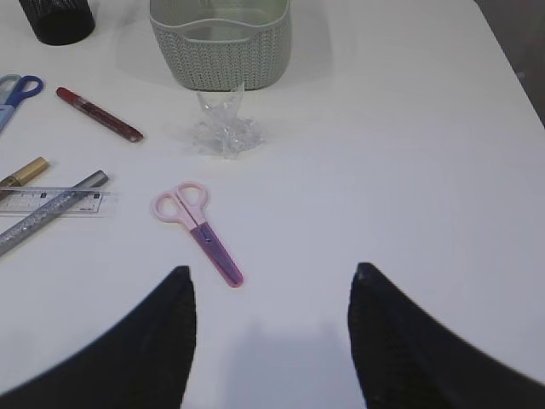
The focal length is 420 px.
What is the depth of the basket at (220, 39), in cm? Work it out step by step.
Real span: about 15.1 cm
Opposite edges: (158, 46), (290, 46)
Span in pixels = 290 - 158 = 132 px
Distance = focal length * real span / span in pixels = 420 * 15.1 / 132 = 48.0 cm
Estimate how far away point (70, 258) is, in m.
0.373
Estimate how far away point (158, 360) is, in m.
0.085
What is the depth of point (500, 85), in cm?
51.3
